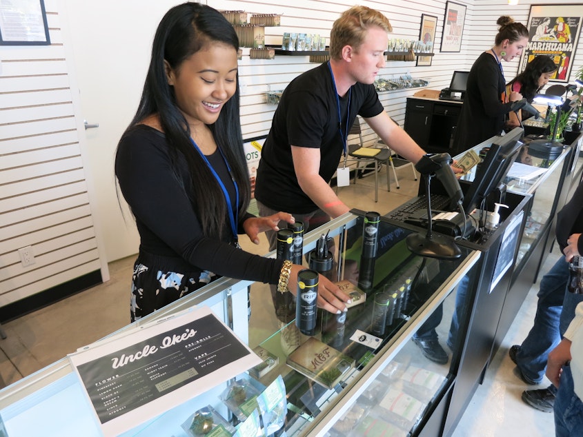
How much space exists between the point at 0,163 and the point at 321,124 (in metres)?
2.10

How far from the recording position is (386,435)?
1335mm

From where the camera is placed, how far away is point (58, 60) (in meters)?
2.72

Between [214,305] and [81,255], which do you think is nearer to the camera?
[214,305]

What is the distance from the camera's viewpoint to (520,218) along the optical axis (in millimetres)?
2051

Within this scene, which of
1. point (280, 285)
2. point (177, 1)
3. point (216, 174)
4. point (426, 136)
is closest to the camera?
point (280, 285)

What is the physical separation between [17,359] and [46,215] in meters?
0.96

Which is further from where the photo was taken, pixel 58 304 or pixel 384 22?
pixel 58 304

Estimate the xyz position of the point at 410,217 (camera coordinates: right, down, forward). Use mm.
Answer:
(487, -4, 1712)

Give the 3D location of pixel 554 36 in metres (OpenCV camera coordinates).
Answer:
(5.05, -3.51, 8.01)

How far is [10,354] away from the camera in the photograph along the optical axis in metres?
2.58

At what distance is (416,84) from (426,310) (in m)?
6.34

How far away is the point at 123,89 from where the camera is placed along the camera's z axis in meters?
3.27

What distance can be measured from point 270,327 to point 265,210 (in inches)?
41.3

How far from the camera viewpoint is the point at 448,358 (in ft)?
5.44

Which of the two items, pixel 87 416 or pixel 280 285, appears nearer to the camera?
pixel 87 416

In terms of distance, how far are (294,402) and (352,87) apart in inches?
59.7

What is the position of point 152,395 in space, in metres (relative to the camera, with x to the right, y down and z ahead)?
(-0.24, 0.31, 0.73)

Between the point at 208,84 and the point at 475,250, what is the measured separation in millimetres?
1064

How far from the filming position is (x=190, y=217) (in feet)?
3.68

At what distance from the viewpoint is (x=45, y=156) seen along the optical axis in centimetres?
280

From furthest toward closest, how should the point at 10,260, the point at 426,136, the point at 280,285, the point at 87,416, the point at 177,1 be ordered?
the point at 426,136, the point at 177,1, the point at 10,260, the point at 280,285, the point at 87,416

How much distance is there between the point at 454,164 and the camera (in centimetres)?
192
